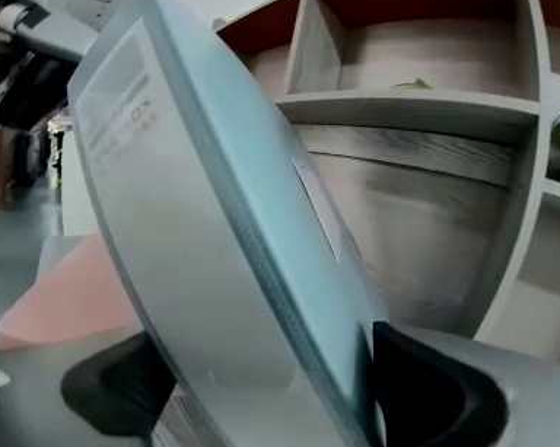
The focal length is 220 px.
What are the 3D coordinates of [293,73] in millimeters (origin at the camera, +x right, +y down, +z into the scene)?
(22, -221, 285)

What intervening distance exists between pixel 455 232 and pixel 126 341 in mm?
373

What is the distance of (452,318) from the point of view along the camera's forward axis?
27.4 centimetres

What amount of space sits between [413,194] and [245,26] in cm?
49.1

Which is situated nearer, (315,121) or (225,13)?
(315,121)

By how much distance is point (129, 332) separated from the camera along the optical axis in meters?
0.064

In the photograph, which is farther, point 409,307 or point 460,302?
point 409,307

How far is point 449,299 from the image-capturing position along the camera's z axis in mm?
278

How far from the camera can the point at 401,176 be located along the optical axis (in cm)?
31.9

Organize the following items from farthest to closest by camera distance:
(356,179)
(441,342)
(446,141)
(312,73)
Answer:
(356,179)
(312,73)
(446,141)
(441,342)

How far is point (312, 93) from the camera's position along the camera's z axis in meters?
0.264

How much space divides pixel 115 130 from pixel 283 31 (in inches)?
20.77

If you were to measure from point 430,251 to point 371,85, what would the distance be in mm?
296

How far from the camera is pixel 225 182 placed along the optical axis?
0.049 meters

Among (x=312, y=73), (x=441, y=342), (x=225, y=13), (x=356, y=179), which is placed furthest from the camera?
(x=225, y=13)

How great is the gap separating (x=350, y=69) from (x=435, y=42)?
0.158 meters

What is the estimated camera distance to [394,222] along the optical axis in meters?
0.333

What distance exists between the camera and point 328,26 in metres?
0.304

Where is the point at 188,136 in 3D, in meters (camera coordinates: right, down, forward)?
(-0.022, -0.021, 0.048)

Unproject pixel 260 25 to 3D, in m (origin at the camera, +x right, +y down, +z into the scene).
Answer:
(-0.040, -0.431, 0.377)

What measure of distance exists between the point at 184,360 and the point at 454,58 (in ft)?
1.497

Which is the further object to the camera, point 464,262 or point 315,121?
point 315,121

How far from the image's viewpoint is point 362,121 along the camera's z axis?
1.024ft
